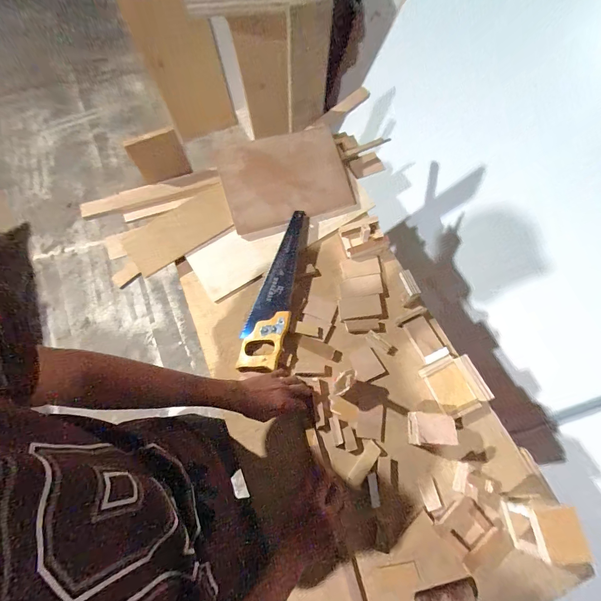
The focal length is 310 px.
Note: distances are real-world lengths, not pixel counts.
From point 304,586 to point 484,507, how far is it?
0.36 m

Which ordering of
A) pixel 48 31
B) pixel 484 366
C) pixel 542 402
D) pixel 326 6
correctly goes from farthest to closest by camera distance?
pixel 48 31 > pixel 484 366 > pixel 542 402 > pixel 326 6

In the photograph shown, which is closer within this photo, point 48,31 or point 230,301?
point 230,301

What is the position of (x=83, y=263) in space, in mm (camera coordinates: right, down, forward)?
(-1121, -193, 1600)

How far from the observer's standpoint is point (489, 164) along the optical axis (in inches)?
39.97

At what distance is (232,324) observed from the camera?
2.355 feet

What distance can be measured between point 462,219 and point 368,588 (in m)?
1.07

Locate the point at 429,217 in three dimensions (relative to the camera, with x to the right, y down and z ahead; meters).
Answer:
(0.490, -0.314, 1.179)

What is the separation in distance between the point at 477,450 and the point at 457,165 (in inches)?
36.13

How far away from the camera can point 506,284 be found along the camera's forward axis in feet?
3.37

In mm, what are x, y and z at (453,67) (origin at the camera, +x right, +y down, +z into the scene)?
(502, -763, 1015)

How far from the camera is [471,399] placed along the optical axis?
62.3cm

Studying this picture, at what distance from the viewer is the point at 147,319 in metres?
1.53

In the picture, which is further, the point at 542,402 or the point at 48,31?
the point at 48,31

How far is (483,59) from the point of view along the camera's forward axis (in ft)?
3.18

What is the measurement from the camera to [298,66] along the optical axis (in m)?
0.72

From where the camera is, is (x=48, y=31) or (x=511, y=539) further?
(x=48, y=31)

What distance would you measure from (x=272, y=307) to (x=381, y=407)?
316 millimetres

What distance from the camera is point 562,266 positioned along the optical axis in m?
0.92

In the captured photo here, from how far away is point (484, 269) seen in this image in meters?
1.08

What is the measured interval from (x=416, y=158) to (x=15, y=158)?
2192 millimetres

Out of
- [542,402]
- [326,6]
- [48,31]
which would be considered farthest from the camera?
[48,31]

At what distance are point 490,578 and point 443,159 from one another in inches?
44.92
